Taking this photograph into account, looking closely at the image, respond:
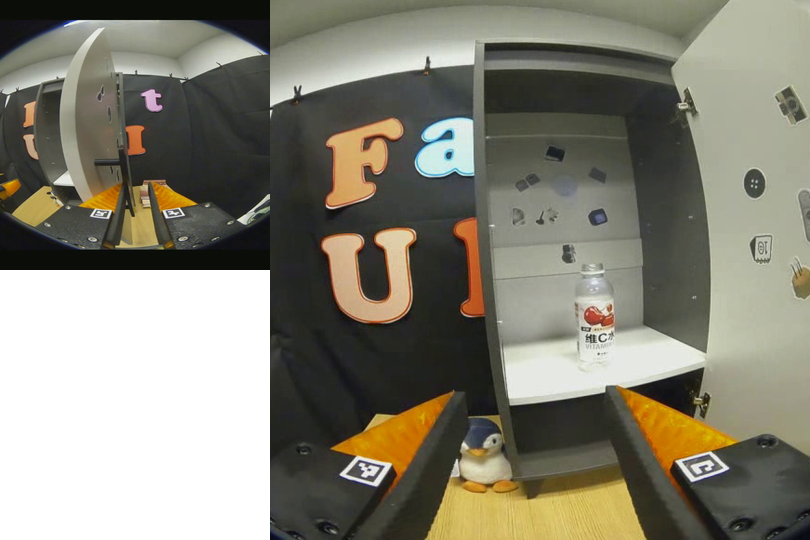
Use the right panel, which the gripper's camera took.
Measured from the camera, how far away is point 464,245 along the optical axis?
0.795 metres

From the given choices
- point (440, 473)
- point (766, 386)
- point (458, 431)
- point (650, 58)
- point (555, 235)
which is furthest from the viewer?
point (555, 235)

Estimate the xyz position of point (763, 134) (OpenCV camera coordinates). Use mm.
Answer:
(301, -199, 270)

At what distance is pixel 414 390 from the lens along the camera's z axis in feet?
2.654

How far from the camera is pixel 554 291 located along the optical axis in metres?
0.674

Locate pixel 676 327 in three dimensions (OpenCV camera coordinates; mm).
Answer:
(282, 136, 557)

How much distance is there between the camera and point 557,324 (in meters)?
0.681

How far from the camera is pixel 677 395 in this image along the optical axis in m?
0.512

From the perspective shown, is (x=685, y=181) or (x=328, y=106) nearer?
(x=685, y=181)

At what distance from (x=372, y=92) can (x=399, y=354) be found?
100.4 centimetres

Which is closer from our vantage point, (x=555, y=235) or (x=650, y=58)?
(x=650, y=58)

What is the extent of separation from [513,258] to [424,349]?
43.1 centimetres

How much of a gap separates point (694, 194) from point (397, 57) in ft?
3.748

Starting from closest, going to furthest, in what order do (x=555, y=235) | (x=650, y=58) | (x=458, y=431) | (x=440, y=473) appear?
(x=440, y=473) < (x=458, y=431) < (x=650, y=58) < (x=555, y=235)

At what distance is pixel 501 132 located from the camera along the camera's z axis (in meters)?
0.637

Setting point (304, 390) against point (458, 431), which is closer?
point (458, 431)

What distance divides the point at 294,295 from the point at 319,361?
27.0 centimetres

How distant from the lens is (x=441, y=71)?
0.780m

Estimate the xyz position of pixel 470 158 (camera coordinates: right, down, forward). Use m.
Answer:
(-0.207, -0.373, 0.811)

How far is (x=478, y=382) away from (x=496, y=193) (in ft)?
2.016

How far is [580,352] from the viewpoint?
485 millimetres

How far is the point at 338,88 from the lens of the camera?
691mm

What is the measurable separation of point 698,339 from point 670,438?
0.461 metres
